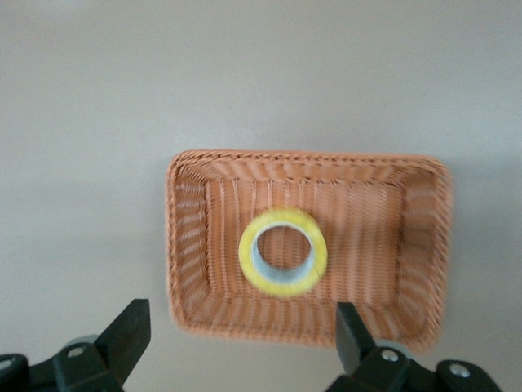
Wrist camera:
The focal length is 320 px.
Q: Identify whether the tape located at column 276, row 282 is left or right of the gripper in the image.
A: right
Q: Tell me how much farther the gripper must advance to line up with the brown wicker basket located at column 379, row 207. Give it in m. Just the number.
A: 0.269
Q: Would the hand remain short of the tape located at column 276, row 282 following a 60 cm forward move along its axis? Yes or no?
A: No
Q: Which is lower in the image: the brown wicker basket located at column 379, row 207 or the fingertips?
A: The fingertips
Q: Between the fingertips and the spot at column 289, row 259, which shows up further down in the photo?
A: The fingertips
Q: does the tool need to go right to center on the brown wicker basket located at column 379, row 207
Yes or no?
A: Yes
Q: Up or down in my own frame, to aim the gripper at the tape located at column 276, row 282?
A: down
